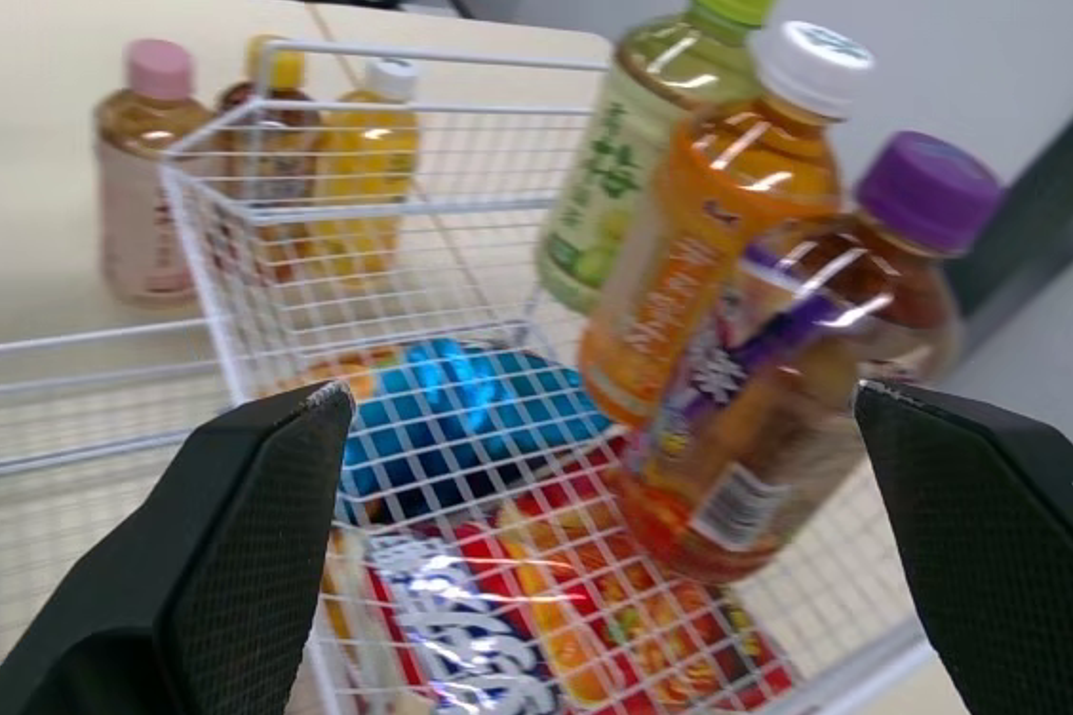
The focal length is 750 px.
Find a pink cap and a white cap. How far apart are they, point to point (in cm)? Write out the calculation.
Pink cap: at (156, 63), depth ~ 37.3 cm
White cap: at (811, 65), depth ~ 22.6 cm
Difference across the image ~ 28.4 cm
Depth difference = 37.3 - 22.6 = 14.7 cm
Straight-line distance = sqrt(difference across the image**2 + depth difference**2) = sqrt(28.4**2 + 14.7**2) = 32.0 cm
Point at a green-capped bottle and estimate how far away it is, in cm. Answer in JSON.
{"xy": [682, 63], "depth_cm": 28.6}
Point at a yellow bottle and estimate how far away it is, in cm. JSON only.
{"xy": [368, 164], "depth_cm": 45.0}
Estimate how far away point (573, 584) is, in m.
0.327
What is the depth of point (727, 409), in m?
0.235
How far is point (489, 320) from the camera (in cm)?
53.9
